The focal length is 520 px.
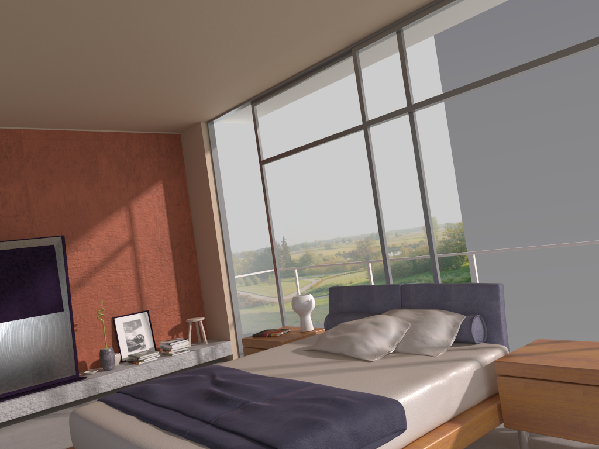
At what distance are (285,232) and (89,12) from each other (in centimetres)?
2027

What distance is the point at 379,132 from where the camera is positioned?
942 inches

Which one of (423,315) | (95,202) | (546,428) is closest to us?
(546,428)

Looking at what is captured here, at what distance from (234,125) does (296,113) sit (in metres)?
2.94

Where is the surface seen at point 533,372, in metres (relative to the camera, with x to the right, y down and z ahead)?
(1.28, 0.81, 2.83)

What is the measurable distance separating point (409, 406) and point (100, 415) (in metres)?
1.77

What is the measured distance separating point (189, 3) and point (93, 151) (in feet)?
11.2

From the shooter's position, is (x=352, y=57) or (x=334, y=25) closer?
(x=334, y=25)

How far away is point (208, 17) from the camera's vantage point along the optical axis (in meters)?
3.86

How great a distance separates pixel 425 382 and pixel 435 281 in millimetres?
1732

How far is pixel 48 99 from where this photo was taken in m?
5.13

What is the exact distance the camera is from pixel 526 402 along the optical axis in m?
2.88

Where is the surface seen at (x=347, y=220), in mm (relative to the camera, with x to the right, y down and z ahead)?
(2210, -201, 23756)

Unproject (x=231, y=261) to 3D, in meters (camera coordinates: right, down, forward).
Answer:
(-0.89, 0.48, 6.83)

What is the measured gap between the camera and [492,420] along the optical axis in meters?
2.98

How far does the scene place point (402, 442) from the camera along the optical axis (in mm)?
2566

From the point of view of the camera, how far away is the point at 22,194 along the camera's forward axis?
587cm

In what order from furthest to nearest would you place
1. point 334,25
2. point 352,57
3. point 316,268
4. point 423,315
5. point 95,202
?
1. point 316,268
2. point 95,202
3. point 352,57
4. point 334,25
5. point 423,315

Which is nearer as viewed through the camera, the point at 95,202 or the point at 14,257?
the point at 14,257

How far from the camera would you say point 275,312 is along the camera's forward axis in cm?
2356

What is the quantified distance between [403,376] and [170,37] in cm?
308

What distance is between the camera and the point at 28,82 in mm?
4620

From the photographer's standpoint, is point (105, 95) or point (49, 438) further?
point (105, 95)
